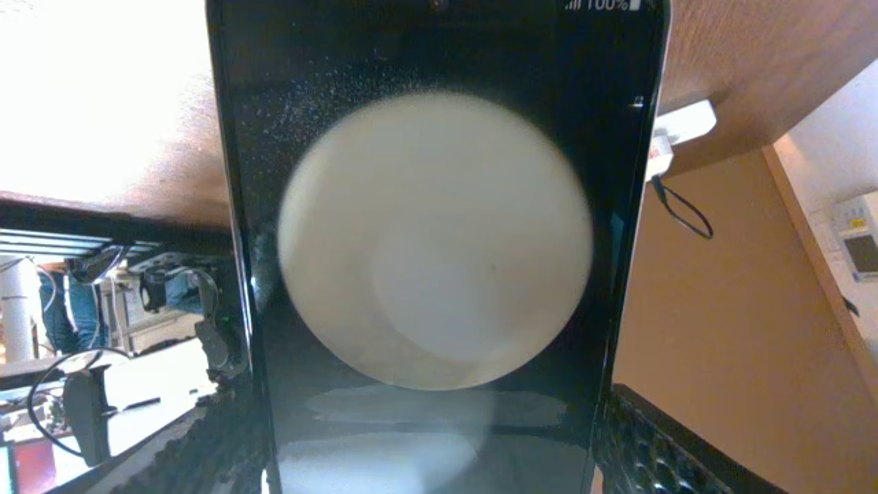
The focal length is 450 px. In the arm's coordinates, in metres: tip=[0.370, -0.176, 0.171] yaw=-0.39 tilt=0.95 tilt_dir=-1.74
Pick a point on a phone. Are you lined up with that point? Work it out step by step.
Phone: at (553, 59)
Where the gripper would land if lowered vertically: (435, 405)
Error right in the image: about 0.034 m
Error up in the image: about 0.038 m
Image right, in the arm's axes = (cos(yaw), sin(yaw)) = (cos(-0.39), sin(-0.39)) = (0.925, -0.380)
Image up, in the arm's axes = (-sin(yaw), cos(yaw)) = (0.380, 0.925)
Move = error right * image right + error up * image up = 0.034 * (0.925, -0.380) + 0.038 * (0.380, 0.925) = (0.046, 0.022) m
Goal = tip + move = (0.370, -0.176) + (0.046, 0.022) = (0.416, -0.154) m
Distance to move = sqrt(0.046^2 + 0.022^2) = 0.051 m
Lined up (within 0.02 m)? 0.051 >= 0.02, so no
